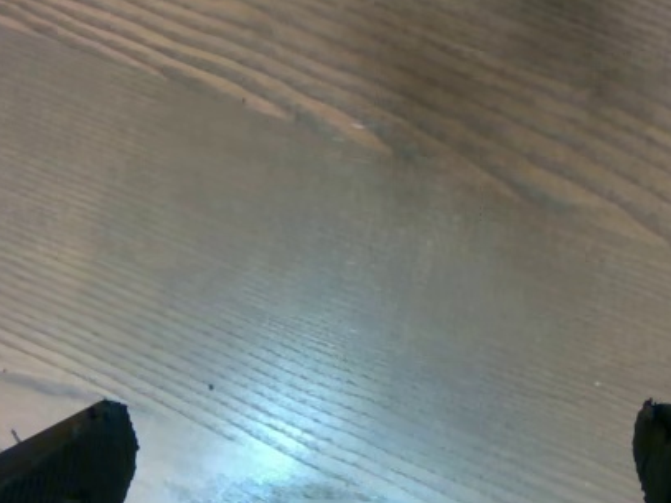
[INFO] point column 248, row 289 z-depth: 12.0 inches
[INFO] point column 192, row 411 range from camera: 12.2 inches
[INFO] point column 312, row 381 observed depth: 11.9 inches
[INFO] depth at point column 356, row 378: 11.7 inches
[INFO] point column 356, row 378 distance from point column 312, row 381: 1.0 inches
